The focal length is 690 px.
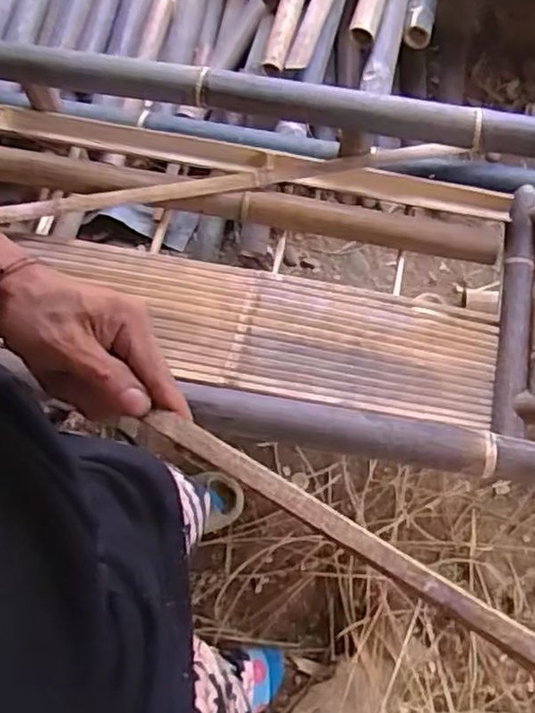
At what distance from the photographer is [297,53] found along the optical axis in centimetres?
132.7

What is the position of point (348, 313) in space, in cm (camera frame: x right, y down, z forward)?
(14.0, -7.7, 115.1)

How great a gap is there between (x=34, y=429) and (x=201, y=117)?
3.204 ft

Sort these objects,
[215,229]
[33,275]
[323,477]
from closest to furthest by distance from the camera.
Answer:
[33,275]
[323,477]
[215,229]

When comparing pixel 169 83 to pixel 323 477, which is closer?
pixel 169 83

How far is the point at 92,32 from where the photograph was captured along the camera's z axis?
4.925 feet

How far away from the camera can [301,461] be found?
1.391 m

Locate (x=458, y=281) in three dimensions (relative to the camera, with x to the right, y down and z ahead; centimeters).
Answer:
(43.4, -17.3, 150.1)

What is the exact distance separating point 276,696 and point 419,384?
0.605 meters

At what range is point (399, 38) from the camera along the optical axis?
54.19 inches

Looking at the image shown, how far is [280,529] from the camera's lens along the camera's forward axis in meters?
1.342

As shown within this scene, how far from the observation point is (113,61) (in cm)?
114.3

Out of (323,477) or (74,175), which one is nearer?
(74,175)

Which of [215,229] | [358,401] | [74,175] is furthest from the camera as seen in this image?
[215,229]

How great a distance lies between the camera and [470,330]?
1136mm

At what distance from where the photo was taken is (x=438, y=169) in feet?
3.974

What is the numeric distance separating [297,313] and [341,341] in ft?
0.294

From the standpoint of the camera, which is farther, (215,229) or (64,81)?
(215,229)

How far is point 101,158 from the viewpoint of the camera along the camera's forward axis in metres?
1.256

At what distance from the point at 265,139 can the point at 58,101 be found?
0.387 m

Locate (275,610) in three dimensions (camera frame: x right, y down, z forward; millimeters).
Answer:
(22, 452, 1312)

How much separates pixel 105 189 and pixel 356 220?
445 mm

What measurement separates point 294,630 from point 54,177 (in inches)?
36.09
